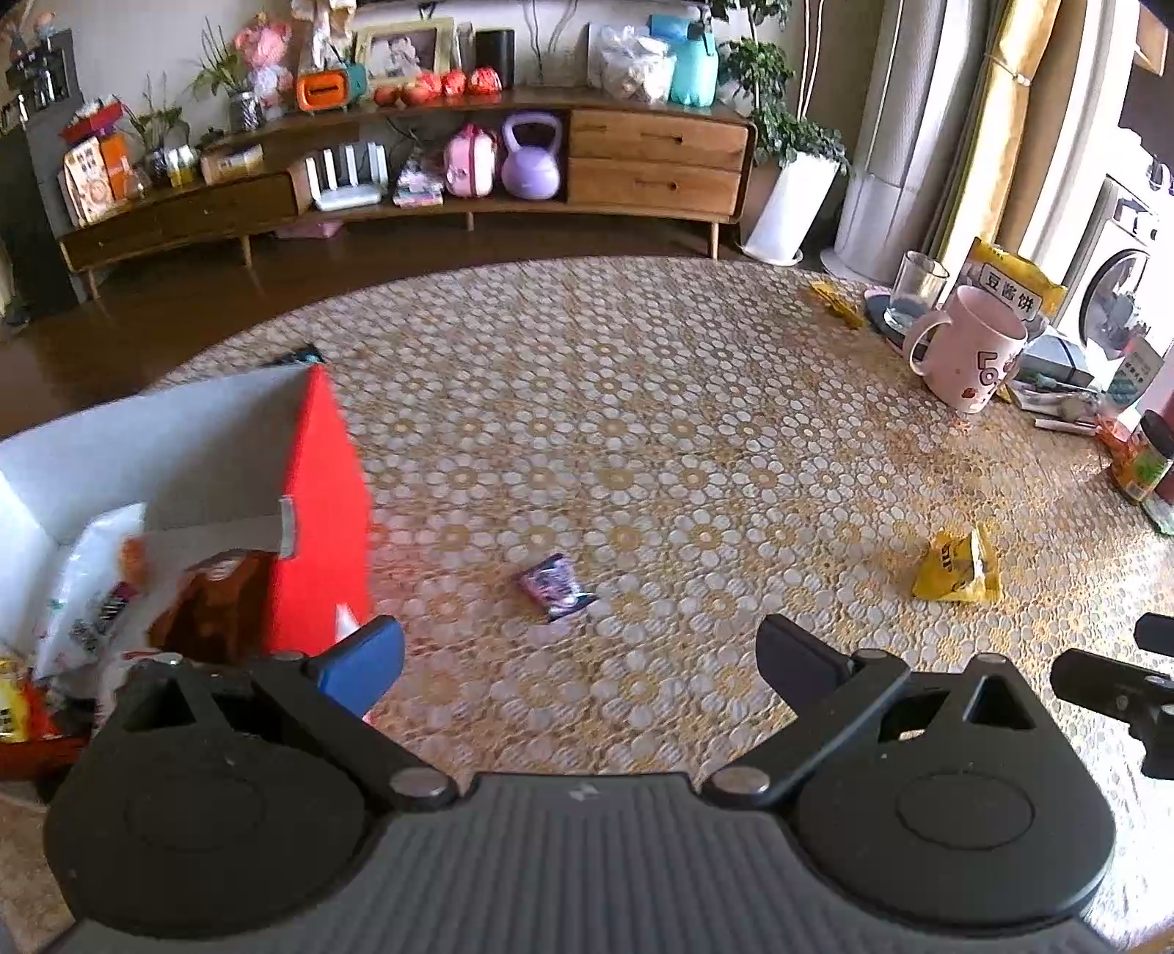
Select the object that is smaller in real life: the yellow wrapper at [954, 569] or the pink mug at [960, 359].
the yellow wrapper
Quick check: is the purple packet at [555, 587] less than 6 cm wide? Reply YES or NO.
YES
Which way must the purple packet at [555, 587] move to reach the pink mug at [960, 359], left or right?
right
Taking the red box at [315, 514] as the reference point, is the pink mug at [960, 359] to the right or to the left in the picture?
right
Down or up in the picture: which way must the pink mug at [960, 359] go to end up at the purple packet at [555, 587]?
down
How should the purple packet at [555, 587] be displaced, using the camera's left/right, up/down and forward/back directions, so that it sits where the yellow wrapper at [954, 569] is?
24.4 cm to the right, 0.1 cm up, 0.3 cm back
